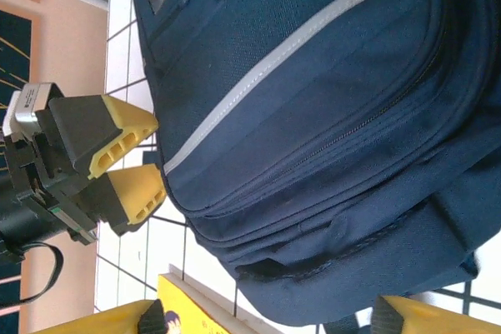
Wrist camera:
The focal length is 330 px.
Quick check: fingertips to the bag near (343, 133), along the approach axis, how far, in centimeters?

About 9.4 cm

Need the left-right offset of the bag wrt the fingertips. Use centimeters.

Right: 3.9 cm

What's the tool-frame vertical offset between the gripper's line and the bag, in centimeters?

Up: 2.5 cm

